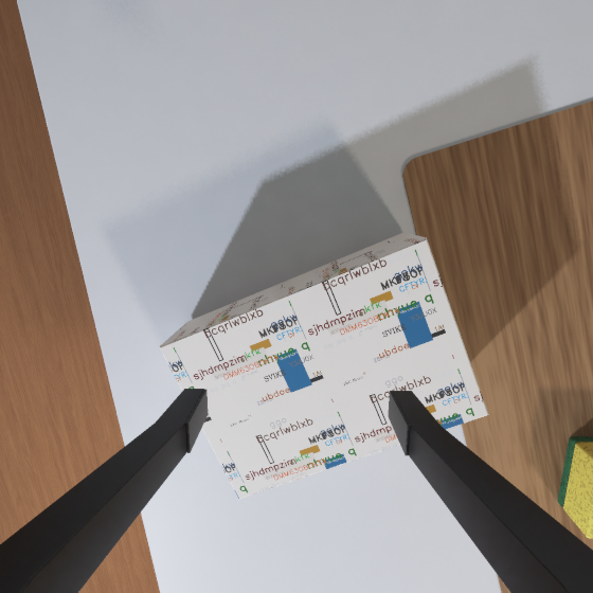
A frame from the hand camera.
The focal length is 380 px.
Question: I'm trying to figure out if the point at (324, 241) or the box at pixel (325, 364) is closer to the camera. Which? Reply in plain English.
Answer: The box at pixel (325, 364), it seems.

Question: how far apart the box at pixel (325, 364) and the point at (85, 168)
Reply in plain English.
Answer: I get 7.9 inches.

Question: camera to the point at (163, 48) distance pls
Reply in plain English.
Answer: 9.2 inches, roughly.

